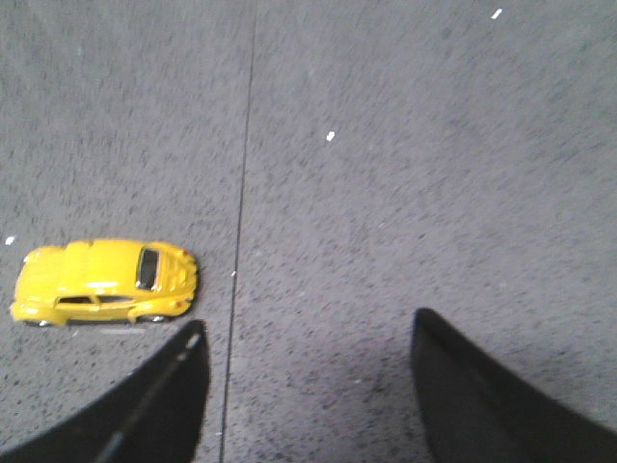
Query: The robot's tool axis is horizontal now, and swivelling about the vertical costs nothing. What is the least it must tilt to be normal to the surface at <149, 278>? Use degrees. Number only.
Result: 56
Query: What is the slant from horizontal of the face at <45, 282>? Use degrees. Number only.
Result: 22
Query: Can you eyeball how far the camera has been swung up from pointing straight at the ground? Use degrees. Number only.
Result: 30
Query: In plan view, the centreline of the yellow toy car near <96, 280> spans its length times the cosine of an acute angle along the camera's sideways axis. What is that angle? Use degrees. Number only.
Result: 2
